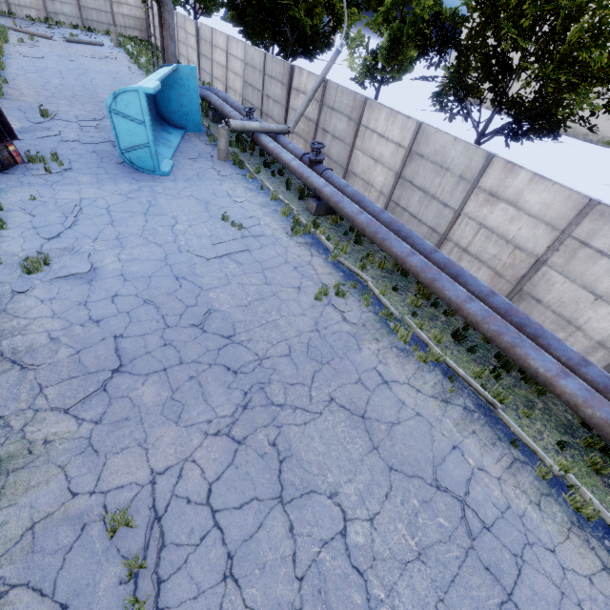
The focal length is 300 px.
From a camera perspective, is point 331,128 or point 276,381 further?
point 331,128

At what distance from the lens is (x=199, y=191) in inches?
453

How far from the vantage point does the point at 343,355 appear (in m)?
7.10

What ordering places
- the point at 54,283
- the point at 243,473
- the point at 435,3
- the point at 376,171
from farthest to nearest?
1. the point at 435,3
2. the point at 376,171
3. the point at 54,283
4. the point at 243,473

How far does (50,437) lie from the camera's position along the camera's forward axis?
4.71 metres

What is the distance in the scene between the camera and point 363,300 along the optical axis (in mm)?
8617

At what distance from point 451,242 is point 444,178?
7.07 feet

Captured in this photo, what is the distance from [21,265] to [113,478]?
5291 mm

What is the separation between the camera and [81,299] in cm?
672

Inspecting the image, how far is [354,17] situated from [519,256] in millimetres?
18143

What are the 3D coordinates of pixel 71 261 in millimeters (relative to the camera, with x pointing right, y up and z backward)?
(-5733, 1063, -7473)

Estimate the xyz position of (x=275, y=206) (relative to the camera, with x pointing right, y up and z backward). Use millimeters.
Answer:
(-1133, 3846, -11891)

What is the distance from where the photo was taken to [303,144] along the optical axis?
1619cm

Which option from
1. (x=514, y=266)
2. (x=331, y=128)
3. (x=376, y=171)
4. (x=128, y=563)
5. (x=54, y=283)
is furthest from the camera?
(x=331, y=128)

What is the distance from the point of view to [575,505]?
5570 millimetres

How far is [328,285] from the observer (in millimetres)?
8797

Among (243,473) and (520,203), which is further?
(520,203)

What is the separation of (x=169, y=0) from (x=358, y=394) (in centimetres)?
2018

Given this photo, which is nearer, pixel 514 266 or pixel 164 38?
pixel 514 266

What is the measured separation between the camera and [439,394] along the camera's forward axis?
22.6 ft

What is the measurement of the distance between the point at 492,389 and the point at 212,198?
10672 millimetres

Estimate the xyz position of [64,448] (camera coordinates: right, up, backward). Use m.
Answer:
(-3.66, -2.18, -4.64)

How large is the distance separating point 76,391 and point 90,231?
205 inches
